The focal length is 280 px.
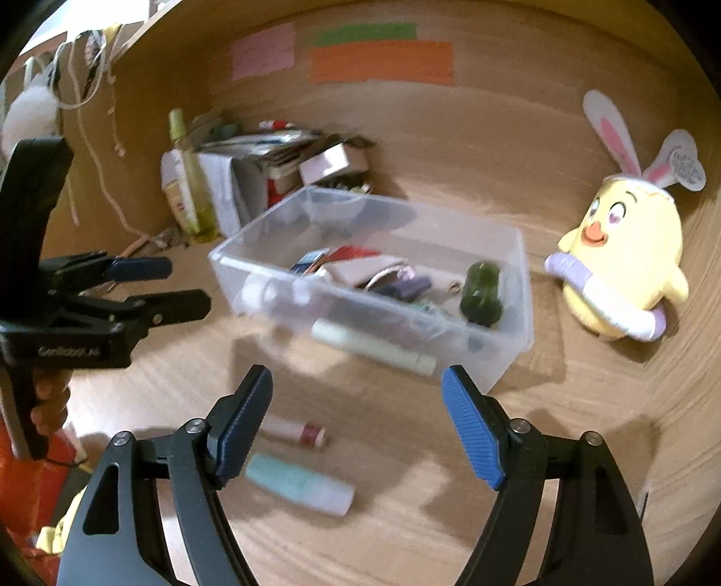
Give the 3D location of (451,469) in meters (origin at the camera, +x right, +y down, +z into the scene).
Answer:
(0.066, 0.116, 0.156)

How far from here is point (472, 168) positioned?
31.5 centimetres

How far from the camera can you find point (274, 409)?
0.643 feet

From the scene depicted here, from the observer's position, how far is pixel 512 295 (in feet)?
0.687

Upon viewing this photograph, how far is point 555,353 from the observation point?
0.713 feet

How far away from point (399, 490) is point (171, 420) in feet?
0.616

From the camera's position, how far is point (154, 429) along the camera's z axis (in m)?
0.171

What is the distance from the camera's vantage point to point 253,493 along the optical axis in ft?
0.475

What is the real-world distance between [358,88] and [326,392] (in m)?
0.381

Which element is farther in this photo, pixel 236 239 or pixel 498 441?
pixel 236 239

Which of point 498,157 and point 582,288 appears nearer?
point 582,288

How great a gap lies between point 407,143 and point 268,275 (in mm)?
274

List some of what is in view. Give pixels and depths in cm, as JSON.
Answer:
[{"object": "pale teal tube", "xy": [298, 485], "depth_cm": 14.0}, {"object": "wooden desk", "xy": [406, 532], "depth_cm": 12.6}]

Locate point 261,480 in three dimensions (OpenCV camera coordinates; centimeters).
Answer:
(-5.9, 11.5, 14.1)

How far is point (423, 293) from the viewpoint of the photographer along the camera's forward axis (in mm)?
284

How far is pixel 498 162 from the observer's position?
292 millimetres

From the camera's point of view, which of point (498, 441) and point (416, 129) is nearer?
point (498, 441)

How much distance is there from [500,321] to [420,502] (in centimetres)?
16.4
